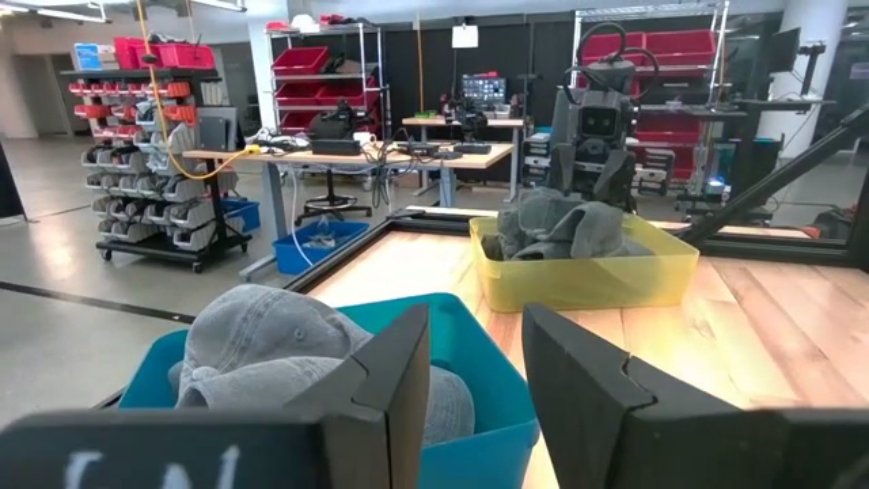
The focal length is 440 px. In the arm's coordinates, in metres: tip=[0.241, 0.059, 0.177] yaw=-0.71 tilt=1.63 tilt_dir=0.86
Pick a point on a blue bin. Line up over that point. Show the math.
Blue bin: at (467, 338)
Where the gripper would land: below the image
Offset right in the image ≈ 0.015 m
Offset up in the image ≈ 0.249 m
Image right, in the arm's axes = (cos(yaw), sin(yaw)) = (cos(-0.71), sin(-0.71)) = (0.758, -0.652)
Image up, in the arm's axes = (-sin(yaw), cos(yaw)) = (0.652, 0.758)
Move = offset right · image right + offset up · image up = 0.015 · (0.758, -0.652) + 0.249 · (0.652, 0.758) = (0.174, 0.179) m
New position = tip + move = (0.241, 0.059) + (0.174, 0.179) = (0.415, 0.238) m
Length of the move = √(0.174² + 0.179²) = 0.250 m
Lined up before moving (within 0.02 m)? 0.250 ≥ 0.02, so no
